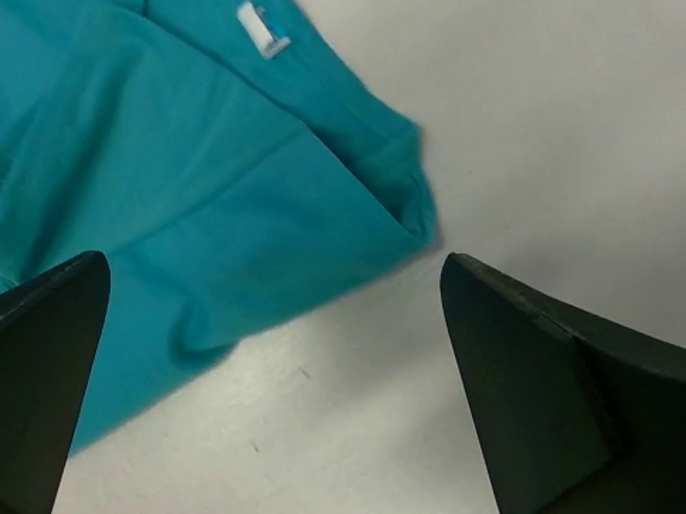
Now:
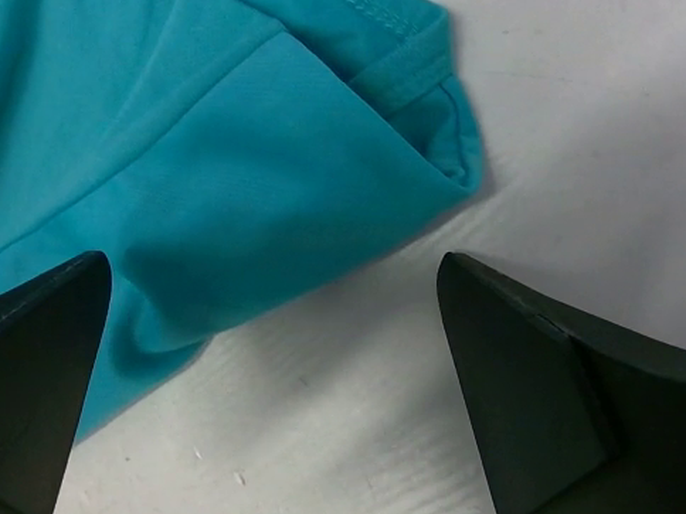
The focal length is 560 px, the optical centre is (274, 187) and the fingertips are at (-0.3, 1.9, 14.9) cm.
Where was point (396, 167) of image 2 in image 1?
[378, 226]
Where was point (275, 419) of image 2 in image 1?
[286, 405]
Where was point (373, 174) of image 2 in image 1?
[362, 230]
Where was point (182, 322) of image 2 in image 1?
[221, 327]
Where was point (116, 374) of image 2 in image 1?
[169, 364]
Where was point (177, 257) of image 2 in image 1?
[222, 280]
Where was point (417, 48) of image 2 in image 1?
[396, 149]
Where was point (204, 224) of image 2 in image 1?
[244, 258]
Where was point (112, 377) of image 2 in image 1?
[165, 367]
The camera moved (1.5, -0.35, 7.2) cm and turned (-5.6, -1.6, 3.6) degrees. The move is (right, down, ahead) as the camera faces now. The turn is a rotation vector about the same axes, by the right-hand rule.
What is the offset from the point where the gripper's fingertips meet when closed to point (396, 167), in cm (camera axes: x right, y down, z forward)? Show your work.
In image 1: (378, 226)
Lens distortion: small
Corrected for the turn = (378, 226) rotated by (5.6, 1.6, -3.6) degrees = (395, 164)
Disparity in y = 164 − 167 = -3 px, too small to triangulate
Estimated depth ≈ 14.9 cm
Right of the camera = (x − centre x) × depth ÷ focal length = (396 − 274) × 14.9 ÷ 560 = 3.2 cm
Down from the camera = (y − centre y) × depth ÷ focal length = (167 − 187) × 14.9 ÷ 560 = -0.5 cm
Offset = (right, down, depth) − fingertips = (3.2, -0.5, 14.9) − (-0.3, 1.9, 14.9) = (3.5, -2.4, 0.0) cm
Between the fingers? no
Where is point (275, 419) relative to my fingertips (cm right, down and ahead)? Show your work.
In image 1: (286, 405)
Lens distortion: small
Corrected for the turn = (286, 405) rotated by (5.6, 1.6, -3.6) degrees = (313, 343)
Disparity in y = 343 − 419 = -76 px
Pixels from centre = 343 − 187 = 156 px
Depth = (focal length × move down − pixels from centre × move ahead) ÷ disparity = (560 × (-0.35) − 156 × 7.2) ÷ (-76) = (-196 − 1123.2) ÷ (-76) = -1319.2 ÷ (-76) = 17.4 cm
Right of the camera = (x − centre x) × depth ÷ focal length = (275 − 274) × 17.4 ÷ 560 = 0.0 cm
Down from the camera = (y − centre y) × depth ÷ focal length = (419 − 187) × 17.4 ÷ 560 = 7.2 cm
Offset = (right, down, depth) − fingertips = (0.0, 7.2, 17.4) − (-0.3, 1.9, 14.9) = (0.3, 5.3, 2.5) cm
Between the fingers? no
